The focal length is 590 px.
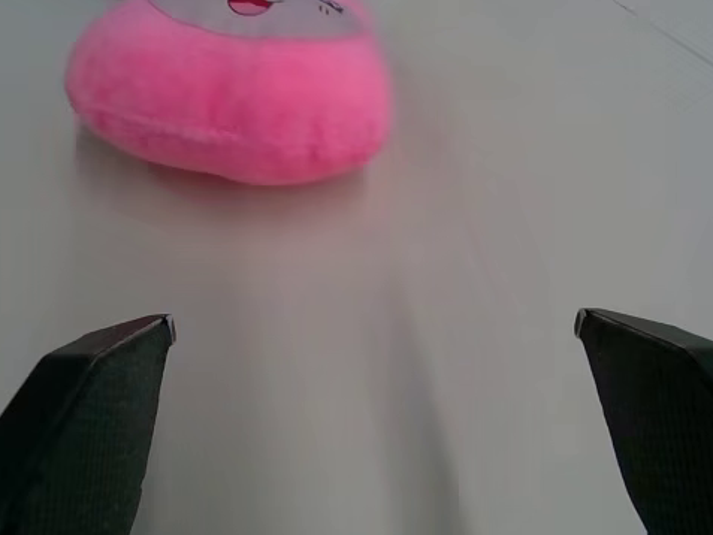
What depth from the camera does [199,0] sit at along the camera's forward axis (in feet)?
0.561

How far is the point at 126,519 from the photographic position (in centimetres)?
7.7

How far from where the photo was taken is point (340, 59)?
6.67 inches

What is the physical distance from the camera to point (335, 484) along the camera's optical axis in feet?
0.494

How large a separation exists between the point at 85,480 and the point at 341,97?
0.424 feet

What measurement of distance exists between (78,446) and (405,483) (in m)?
0.104

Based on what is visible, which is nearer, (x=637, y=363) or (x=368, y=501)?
(x=637, y=363)

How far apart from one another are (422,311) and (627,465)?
10.3cm

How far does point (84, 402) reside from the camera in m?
0.067

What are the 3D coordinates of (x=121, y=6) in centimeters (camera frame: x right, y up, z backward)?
(-6.8, 7.6, -17.1)

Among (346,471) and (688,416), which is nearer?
(688,416)

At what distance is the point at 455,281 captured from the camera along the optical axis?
19.1 centimetres

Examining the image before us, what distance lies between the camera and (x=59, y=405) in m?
0.064

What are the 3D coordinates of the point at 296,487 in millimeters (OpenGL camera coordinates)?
(-15, -56, -148)

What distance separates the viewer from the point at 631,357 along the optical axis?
0.084 metres

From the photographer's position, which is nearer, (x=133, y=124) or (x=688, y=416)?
(x=688, y=416)

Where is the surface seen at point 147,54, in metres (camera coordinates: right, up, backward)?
(-0.058, 0.059, -0.162)

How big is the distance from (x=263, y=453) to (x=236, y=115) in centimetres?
9.2

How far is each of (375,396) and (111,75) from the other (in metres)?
0.117

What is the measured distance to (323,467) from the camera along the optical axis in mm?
153

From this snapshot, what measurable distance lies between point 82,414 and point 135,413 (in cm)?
1.7
